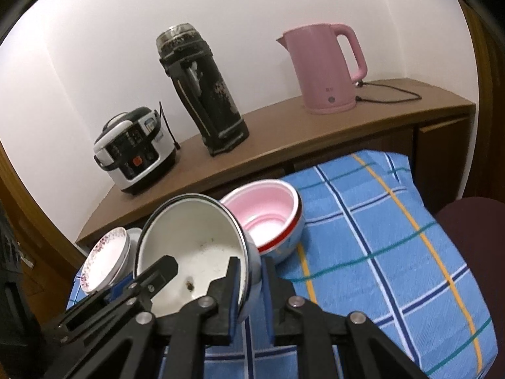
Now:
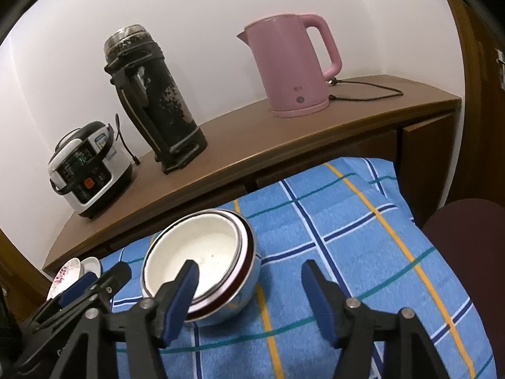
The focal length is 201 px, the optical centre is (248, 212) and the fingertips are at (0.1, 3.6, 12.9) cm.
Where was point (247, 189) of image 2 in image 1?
[286, 171]
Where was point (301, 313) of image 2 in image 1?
[333, 261]
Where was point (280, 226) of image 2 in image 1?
[316, 199]
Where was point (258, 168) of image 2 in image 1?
[295, 155]
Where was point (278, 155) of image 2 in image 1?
[313, 145]
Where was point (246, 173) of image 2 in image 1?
[285, 158]
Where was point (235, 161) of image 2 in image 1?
[278, 147]
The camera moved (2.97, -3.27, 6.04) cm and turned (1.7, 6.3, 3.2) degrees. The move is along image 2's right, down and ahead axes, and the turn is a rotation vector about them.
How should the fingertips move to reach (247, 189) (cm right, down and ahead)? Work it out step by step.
Same point in image 1: (286, 171)
Lens distortion: too large to triangulate
Estimated depth ≈ 34.2 cm
Right of the camera = (x - centre x) * depth / focal length = (247 - 248) * 34.2 / 201 = -0.2 cm
Down from the camera = (y - centre y) * depth / focal length = (189 - 212) * 34.2 / 201 = -3.9 cm
Offset = (right, down, depth) - fingertips = (-0.2, -3.9, 34.2) - (0.1, 3.6, 12.9) = (-0.3, -7.5, 21.3) cm
Between the fingers? no
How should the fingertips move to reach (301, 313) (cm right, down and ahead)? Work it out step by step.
Same point in image 1: (333, 261)
Lens distortion: too large to triangulate
Estimated depth ≈ 16.1 cm
Right of the camera ≈ 4.8 cm
Down from the camera ≈ 9.1 cm
Offset = (right, down, depth) - fingertips = (4.8, 9.1, 16.1) - (0.1, 3.6, 12.9) = (4.7, 5.5, 3.2) cm
Between the fingers? no
